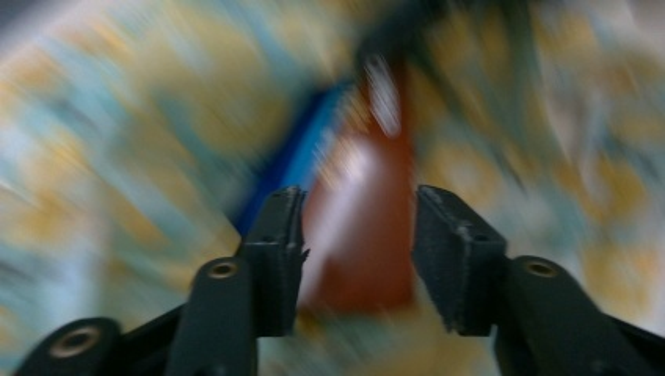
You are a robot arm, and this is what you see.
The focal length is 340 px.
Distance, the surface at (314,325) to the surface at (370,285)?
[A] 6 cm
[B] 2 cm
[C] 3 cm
C

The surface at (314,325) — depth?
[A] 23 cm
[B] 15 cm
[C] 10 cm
B

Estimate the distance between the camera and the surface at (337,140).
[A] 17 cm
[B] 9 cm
A

